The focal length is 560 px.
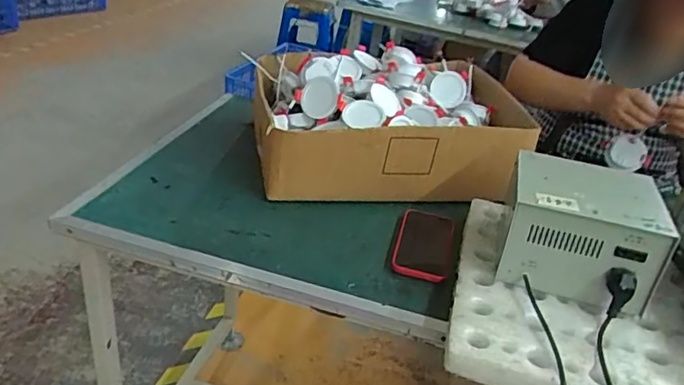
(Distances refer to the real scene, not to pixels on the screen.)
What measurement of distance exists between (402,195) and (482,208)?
0.142m

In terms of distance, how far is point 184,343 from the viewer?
168.5 centimetres

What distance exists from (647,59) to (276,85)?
0.744 m

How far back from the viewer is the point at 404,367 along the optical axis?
5.402 feet

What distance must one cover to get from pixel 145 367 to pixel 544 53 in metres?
1.314

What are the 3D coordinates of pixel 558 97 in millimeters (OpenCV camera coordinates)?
(416, -183, 1072)

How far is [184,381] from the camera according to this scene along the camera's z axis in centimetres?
144.5

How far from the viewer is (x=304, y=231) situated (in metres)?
0.853

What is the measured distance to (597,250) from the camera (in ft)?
2.228

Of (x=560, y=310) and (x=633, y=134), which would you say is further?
(x=633, y=134)

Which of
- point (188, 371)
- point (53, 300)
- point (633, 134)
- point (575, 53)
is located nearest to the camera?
point (633, 134)

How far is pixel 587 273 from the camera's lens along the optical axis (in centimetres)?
69.7

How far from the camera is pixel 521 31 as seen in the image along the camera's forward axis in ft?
6.600

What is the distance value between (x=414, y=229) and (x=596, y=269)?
304 millimetres

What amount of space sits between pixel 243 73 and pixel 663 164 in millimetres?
1677

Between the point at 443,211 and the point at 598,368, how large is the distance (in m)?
0.401

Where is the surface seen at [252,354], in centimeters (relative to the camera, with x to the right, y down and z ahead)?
(-26.7, 48.3, 166.2)

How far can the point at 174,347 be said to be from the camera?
1.657m

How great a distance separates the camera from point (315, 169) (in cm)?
92.2

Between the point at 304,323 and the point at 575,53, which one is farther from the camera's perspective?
the point at 304,323

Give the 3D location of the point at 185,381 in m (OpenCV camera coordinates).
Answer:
(-0.409, 0.492, 1.452)

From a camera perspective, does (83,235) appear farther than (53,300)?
No

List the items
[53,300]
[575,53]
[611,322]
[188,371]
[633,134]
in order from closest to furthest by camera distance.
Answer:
[611,322] < [633,134] < [575,53] < [188,371] < [53,300]
